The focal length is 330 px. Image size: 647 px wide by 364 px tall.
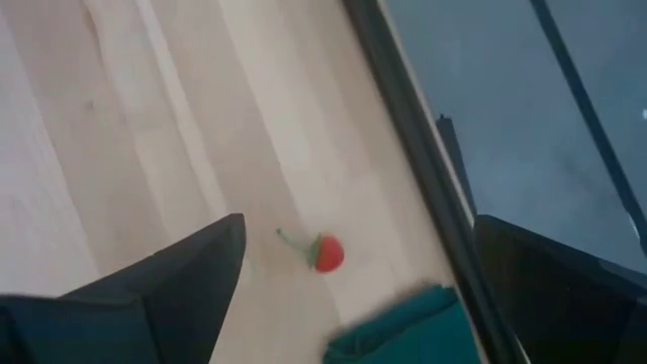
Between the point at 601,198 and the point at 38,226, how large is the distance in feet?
5.10

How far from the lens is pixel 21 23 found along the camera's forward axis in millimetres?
233

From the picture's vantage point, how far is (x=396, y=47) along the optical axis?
275 millimetres

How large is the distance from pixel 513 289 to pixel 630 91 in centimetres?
170.0

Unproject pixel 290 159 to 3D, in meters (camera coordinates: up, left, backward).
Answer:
(0.017, 0.025, -0.258)

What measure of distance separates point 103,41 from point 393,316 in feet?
0.98

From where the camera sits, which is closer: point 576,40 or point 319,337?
point 319,337

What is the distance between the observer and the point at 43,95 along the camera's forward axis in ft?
0.75

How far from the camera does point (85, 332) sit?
4.8 centimetres

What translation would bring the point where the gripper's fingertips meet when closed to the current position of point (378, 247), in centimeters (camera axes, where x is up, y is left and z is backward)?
(-3.4, -3.4, -15.3)

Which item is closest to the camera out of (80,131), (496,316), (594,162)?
(80,131)

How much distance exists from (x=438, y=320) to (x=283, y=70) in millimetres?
229

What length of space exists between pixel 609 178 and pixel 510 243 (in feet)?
4.95

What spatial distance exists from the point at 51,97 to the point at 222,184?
0.440 feet

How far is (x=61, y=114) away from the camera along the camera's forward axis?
23.0 cm

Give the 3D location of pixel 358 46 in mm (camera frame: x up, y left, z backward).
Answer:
(117, -31, -284)

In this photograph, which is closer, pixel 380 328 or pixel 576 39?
pixel 380 328

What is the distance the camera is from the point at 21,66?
22.9 centimetres

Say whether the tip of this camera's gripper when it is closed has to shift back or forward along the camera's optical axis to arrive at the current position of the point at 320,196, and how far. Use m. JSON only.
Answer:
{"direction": "forward", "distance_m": 0.150}

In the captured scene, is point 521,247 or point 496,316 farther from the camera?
point 496,316

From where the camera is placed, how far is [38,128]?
0.23m

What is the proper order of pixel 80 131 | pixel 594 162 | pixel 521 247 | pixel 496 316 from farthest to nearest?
pixel 594 162 → pixel 496 316 → pixel 80 131 → pixel 521 247

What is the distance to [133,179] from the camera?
0.23 m

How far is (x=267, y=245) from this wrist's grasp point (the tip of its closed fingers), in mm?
149

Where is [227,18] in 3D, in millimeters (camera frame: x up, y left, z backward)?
(132, 76, -264)

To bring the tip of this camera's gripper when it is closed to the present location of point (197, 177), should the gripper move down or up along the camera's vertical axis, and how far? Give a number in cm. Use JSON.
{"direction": "up", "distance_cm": 2.1}

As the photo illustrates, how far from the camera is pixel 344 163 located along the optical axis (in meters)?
0.27
